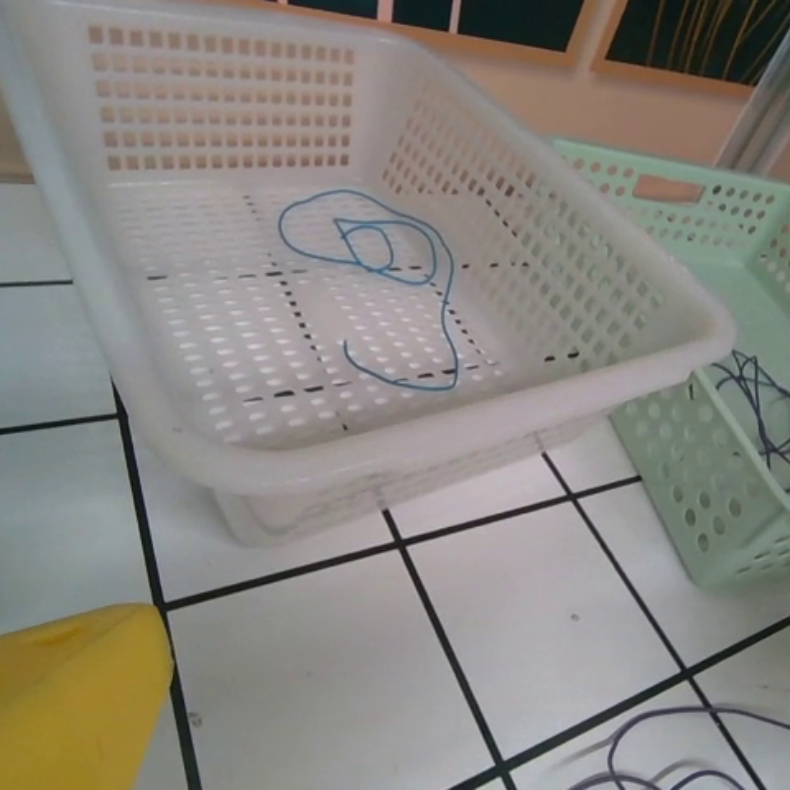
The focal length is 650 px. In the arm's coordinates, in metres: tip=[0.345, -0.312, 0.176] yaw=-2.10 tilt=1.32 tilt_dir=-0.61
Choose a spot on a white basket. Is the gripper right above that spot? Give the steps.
White basket: at (173, 124)
Spot straight below the gripper: below the picture
Error right in the picture ≈ -0.171 m
Error up in the picture ≈ 0.366 m
Picture right, in the arm's axes = (cos(yaw), sin(yaw)) = (cos(-2.10), sin(-2.10)) = (-0.505, -0.863)
Picture up, in the arm's axes = (-sin(yaw), cos(yaw)) = (0.863, -0.505)
Move = error right · picture right + error up · picture up = -0.171 · (-0.505, -0.863) + 0.366 · (0.863, -0.505) = (0.402, -0.037) m
Goal = tip + move = (0.345, -0.312) + (0.402, -0.037) = (0.747, -0.349) m
Distance to move = √(0.402² + (-0.037)²) = 0.404 m
Lined up (within 0.02 m)? 0.404 ≥ 0.02, so no
